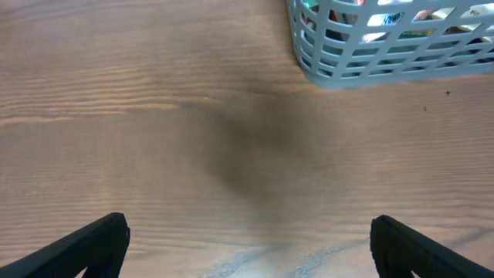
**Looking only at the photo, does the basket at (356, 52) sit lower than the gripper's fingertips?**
No.

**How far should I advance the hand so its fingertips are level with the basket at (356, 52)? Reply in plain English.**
That'd be 181 mm.

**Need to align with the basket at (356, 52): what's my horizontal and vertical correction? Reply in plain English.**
You'd go 103 mm right and 41 mm up.

